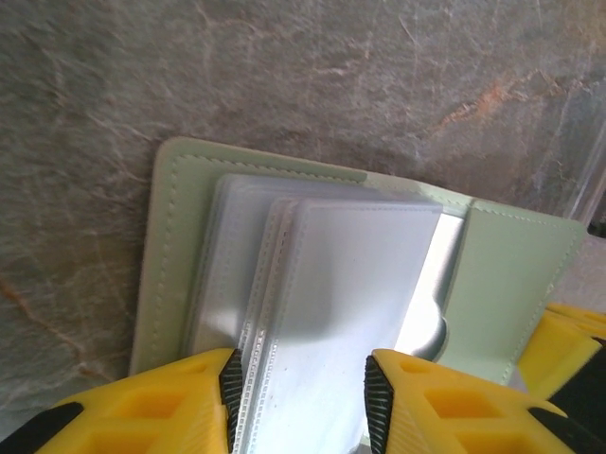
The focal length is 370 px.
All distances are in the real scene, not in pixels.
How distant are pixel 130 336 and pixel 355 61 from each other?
0.087 meters

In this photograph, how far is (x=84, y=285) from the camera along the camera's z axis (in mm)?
77

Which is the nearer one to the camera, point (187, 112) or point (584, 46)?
point (187, 112)

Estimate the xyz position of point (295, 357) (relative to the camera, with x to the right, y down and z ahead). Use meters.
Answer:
(-0.001, 0.034, 0.098)

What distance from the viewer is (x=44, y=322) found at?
7.5 cm

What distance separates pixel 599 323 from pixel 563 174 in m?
0.077

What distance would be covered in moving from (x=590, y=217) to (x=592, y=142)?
4.4 centimetres

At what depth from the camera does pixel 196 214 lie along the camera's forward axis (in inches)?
3.24

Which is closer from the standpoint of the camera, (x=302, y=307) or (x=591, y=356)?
(x=302, y=307)

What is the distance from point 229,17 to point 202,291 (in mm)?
59

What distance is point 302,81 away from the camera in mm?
88

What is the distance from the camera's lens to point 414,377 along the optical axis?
73 mm

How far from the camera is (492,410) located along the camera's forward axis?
0.206 ft

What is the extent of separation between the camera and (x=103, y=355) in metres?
0.084

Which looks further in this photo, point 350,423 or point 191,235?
point 350,423

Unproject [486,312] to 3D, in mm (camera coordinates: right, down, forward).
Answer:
(70, 32, 139)

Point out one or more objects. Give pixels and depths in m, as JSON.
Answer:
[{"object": "card holder", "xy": [175, 237], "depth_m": 0.082}, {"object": "grey marbled table", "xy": [285, 77], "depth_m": 0.085}]

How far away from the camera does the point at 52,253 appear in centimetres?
7.1
